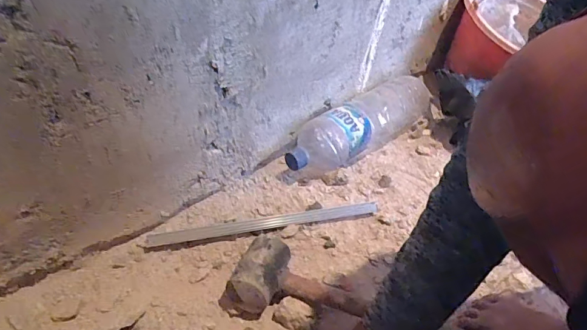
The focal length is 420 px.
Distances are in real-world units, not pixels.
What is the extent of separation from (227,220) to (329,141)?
0.199m

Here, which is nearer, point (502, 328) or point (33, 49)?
point (33, 49)

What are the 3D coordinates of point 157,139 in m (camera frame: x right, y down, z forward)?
(-0.156, -0.029, 0.482)

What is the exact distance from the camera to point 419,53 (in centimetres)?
85.8

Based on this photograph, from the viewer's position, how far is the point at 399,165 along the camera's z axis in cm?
71.4

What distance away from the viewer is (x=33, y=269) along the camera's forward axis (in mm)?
459

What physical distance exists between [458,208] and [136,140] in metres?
0.334

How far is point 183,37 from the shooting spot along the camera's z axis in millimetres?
434

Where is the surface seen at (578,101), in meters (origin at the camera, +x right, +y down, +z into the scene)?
(0.116, -0.026, 0.170)

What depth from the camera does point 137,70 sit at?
0.416 m

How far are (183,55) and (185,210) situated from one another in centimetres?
23.2

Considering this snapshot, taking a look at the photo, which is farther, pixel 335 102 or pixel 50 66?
pixel 335 102

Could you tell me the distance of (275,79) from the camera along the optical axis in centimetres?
57.8

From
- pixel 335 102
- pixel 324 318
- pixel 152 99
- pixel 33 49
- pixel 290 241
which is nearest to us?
pixel 33 49

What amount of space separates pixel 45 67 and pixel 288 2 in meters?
0.286

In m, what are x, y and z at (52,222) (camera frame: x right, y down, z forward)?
(-0.254, 0.060, 0.441)

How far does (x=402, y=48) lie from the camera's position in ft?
2.608

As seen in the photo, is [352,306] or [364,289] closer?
[352,306]

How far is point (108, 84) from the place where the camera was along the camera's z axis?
1.311 feet

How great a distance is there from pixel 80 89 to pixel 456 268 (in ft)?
1.210

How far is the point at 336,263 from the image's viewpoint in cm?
55.6

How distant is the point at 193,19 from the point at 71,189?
0.216 m

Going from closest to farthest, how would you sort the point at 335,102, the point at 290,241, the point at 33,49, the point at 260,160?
the point at 33,49
the point at 290,241
the point at 260,160
the point at 335,102
